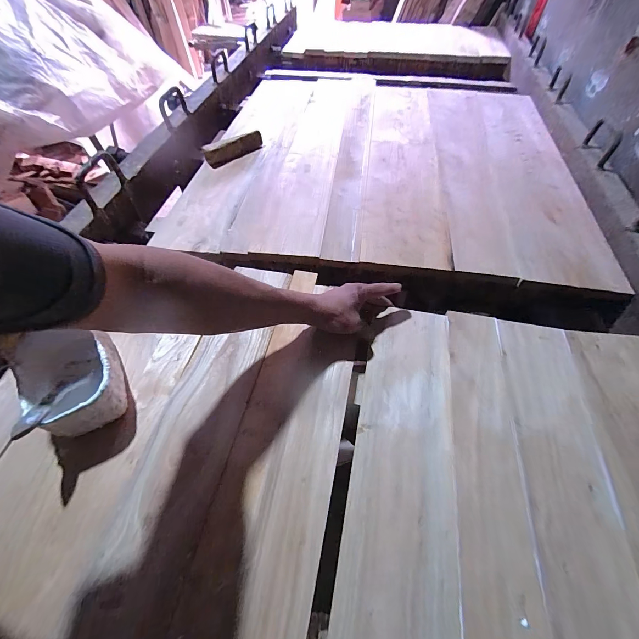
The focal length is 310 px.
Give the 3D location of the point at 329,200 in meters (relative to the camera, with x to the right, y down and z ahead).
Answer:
(0.023, -0.272, 0.701)

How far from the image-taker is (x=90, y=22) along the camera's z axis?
4.992 feet

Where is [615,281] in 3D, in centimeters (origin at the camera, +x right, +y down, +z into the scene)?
(52.6, -6.7, 54.7)

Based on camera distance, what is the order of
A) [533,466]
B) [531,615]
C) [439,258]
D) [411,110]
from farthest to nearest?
[411,110] > [439,258] > [533,466] > [531,615]

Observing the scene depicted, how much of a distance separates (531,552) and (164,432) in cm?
46.4

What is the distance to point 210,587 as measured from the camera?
1.076 ft

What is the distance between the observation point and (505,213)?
2.221ft

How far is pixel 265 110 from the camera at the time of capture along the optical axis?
108.3 centimetres

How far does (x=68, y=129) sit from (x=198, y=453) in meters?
1.619

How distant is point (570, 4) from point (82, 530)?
1.832 m

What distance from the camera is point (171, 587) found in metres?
0.328

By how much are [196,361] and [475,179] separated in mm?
756

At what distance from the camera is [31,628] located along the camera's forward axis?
31.0 cm

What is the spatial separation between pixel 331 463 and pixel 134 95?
7.050 ft

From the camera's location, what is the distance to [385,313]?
1.725ft

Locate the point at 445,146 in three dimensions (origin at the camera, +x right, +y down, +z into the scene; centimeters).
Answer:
(34.8, -47.9, 85.0)

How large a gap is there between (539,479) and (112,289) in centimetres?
51.8

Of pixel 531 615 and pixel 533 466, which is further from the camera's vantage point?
pixel 533 466

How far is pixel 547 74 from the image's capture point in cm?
103.6

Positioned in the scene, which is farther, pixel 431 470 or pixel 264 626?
pixel 431 470

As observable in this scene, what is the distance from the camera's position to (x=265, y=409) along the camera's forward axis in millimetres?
436

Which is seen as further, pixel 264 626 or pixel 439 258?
pixel 439 258

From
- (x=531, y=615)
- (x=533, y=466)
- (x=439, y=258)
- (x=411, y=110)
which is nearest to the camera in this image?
(x=531, y=615)
